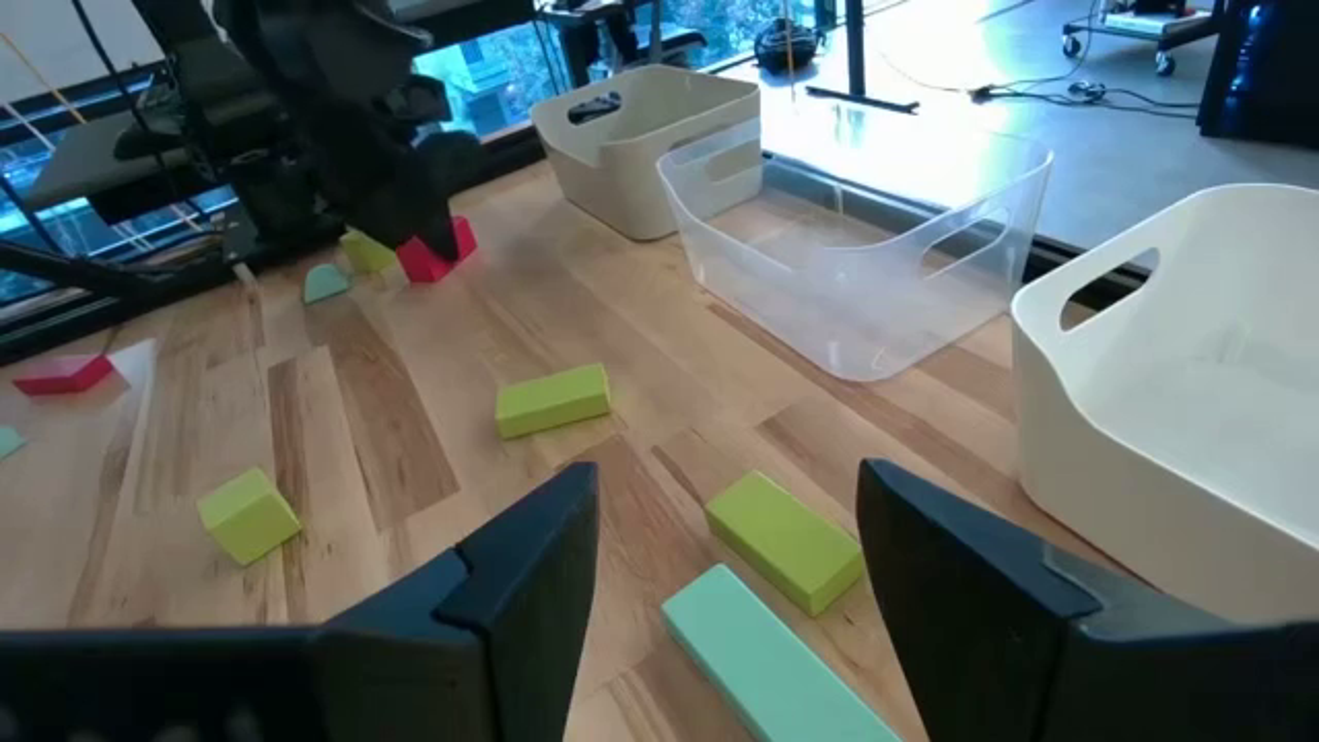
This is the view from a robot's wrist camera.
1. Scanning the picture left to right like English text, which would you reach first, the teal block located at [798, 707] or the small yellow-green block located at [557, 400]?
the small yellow-green block
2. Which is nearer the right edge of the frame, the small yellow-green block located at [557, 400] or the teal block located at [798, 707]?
the teal block
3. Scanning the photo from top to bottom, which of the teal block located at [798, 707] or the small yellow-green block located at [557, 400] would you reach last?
the teal block
